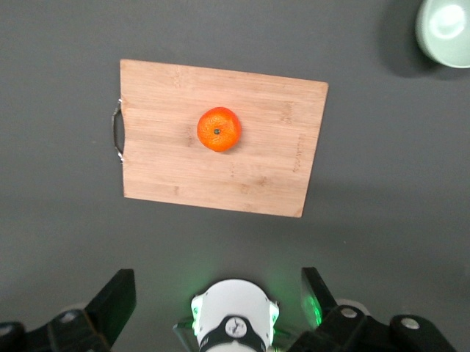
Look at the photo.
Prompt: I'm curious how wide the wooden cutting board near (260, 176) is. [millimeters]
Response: My estimate is 323 mm.

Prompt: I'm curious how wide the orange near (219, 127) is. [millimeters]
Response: My estimate is 65 mm.

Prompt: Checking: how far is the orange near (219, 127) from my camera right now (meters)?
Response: Depth: 0.420 m.

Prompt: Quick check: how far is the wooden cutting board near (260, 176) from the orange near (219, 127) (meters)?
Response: Best guess: 0.125 m.

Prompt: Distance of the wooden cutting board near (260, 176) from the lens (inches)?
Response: 19.6 in from the camera.

